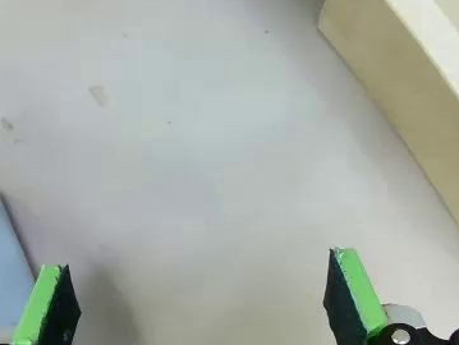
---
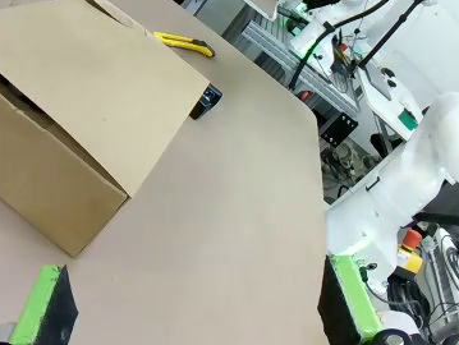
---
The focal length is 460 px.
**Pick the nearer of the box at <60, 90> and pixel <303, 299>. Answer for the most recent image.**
The box at <60, 90> is the nearer one.

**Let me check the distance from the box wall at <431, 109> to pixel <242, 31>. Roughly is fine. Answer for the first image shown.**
approx 11 centimetres

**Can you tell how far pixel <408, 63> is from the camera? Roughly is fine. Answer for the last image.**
Depth: 344 centimetres.

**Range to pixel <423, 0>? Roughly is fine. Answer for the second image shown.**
Around 194 centimetres.

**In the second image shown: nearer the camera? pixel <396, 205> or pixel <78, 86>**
Pretty sure it's pixel <78, 86>.

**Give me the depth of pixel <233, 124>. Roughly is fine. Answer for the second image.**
Around 68 centimetres.

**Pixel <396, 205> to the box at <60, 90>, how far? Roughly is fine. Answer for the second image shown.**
Straight line: 65 centimetres.

